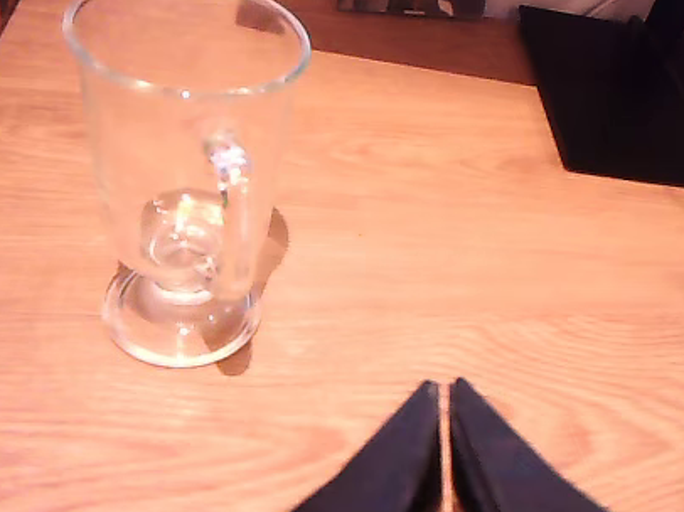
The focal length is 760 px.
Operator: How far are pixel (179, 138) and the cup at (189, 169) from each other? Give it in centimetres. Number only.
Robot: 1.0
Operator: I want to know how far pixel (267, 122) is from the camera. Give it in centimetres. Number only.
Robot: 20.2
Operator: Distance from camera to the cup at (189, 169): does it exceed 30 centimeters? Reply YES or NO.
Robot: NO
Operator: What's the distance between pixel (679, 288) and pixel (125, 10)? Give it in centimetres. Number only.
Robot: 25.9
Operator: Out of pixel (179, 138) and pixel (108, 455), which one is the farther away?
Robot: pixel (108, 455)
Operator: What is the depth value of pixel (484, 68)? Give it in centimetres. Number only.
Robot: 46.2
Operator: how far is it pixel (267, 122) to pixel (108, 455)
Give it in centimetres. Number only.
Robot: 11.4
